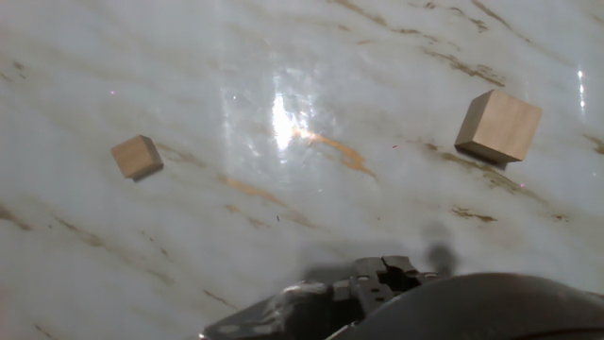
Can you tell how far the darker orange-tan cube near (137, 157) is from the camera? Approximately 39.1 centimetres.
Can you tell how far the point at (88, 121) is from the camera? Approximately 41.8 centimetres.
Can you tell how far the pale beige small block near (498, 127) is from the camera? Approximately 38.1 centimetres.
Can you tell how far the point at (393, 161) is from the camera? Approximately 42.6 centimetres.
Can you tell how far the point at (507, 58) is from the camera? Approximately 43.3 centimetres.
